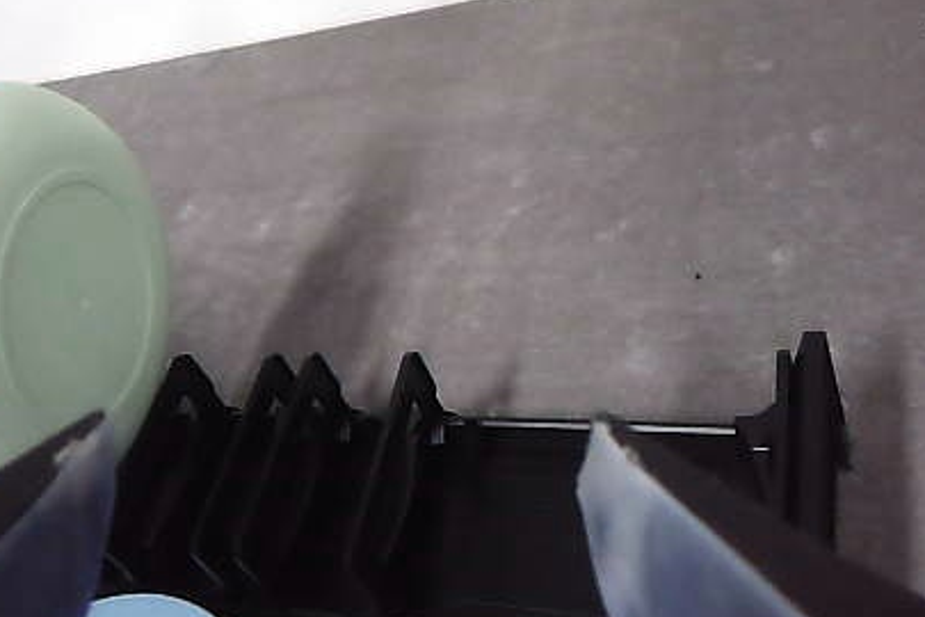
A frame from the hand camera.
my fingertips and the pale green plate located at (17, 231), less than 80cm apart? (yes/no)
yes

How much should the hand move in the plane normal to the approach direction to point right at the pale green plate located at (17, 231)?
left 13.8cm, down 7.9cm

